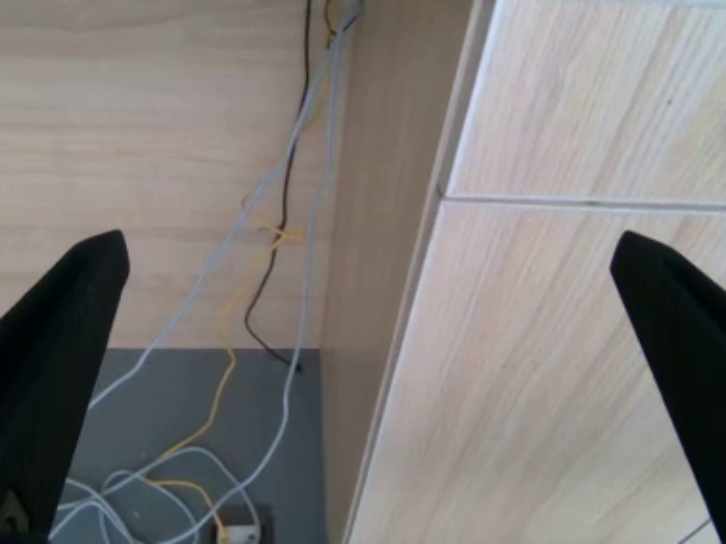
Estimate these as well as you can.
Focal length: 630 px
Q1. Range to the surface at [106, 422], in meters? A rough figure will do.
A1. 1.11 meters

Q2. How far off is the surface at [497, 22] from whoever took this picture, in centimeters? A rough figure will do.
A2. 28 centimeters

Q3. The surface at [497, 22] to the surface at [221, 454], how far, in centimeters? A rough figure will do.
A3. 96 centimeters

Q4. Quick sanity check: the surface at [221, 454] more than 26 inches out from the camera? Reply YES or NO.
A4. YES

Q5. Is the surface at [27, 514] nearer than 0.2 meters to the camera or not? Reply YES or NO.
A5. YES

